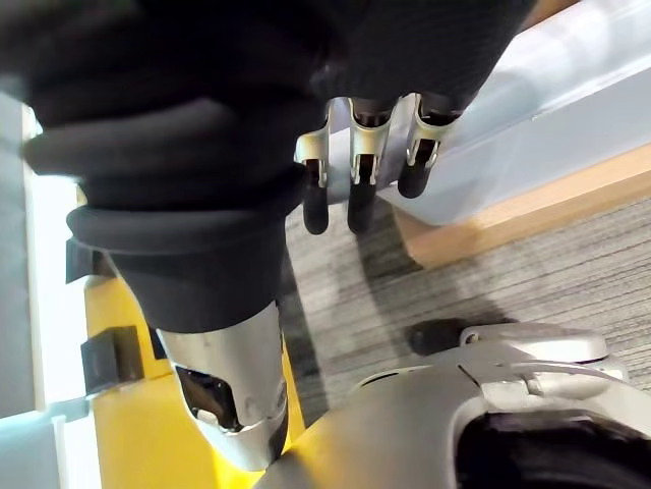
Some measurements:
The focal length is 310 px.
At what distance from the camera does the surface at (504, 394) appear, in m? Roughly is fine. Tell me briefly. The camera is separated from the surface at (504, 394) by 0.09 metres.
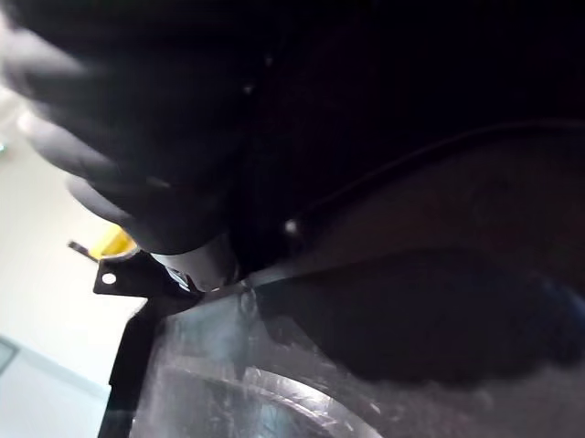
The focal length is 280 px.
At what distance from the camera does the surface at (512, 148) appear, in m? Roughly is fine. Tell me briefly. The camera is separated from the surface at (512, 148) by 0.08 metres.
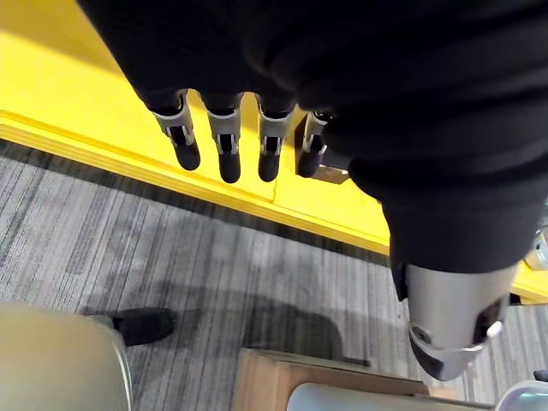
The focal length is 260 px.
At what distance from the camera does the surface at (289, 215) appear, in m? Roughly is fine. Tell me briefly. The camera is separated from the surface at (289, 215) by 0.49 metres.
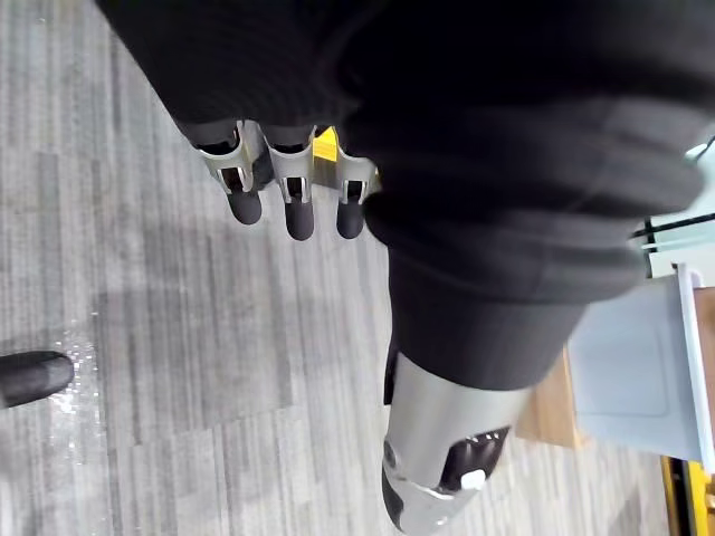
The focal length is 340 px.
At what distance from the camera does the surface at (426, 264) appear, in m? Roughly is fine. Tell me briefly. The camera is separated from the surface at (426, 264) by 0.06 metres.
